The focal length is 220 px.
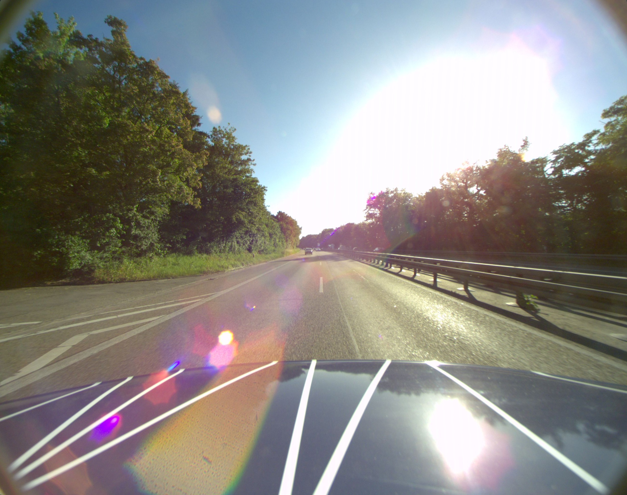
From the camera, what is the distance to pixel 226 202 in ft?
72.0

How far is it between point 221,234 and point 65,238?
12779 millimetres

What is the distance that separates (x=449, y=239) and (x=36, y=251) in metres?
43.0

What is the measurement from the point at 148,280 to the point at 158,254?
8.75ft

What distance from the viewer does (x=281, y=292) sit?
863 centimetres

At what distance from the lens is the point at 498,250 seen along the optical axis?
88.6 ft

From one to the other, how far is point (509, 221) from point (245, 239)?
31.5m

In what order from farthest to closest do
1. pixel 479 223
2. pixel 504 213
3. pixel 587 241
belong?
pixel 479 223 > pixel 504 213 > pixel 587 241

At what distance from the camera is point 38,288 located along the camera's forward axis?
8579mm

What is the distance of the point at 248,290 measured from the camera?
30.3ft

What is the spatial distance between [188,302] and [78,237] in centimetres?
707

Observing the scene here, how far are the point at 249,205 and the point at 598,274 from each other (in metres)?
26.8

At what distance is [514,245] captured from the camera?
2410cm

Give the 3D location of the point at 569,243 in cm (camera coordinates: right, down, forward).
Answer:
(2331, -55, 2019)

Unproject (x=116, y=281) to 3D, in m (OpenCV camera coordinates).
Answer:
(-9.20, 1.48, 10.20)

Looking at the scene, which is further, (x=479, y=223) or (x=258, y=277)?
(x=479, y=223)

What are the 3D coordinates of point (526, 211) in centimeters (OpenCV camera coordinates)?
(2157, -387, 2238)

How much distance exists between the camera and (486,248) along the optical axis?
29074 millimetres

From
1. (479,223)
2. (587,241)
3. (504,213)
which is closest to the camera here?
(587,241)

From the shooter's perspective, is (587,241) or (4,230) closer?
(4,230)

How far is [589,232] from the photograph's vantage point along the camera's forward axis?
17.3 m

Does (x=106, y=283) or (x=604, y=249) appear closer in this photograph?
(x=106, y=283)

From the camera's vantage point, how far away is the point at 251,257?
1062 inches
